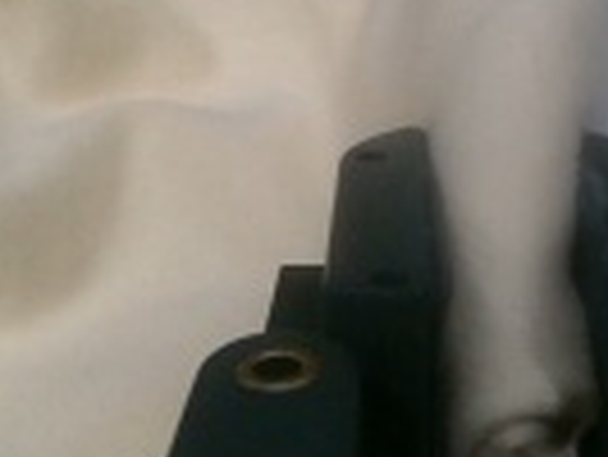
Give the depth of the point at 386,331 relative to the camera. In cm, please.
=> Approx. 8cm.
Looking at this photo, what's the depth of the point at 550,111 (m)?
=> Approx. 0.10m.
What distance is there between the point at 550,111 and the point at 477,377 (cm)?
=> Approx. 3cm.
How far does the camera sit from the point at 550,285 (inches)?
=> Approx. 3in.
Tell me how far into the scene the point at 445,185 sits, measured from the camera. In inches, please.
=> Approx. 4in.
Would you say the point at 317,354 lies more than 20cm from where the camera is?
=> No.
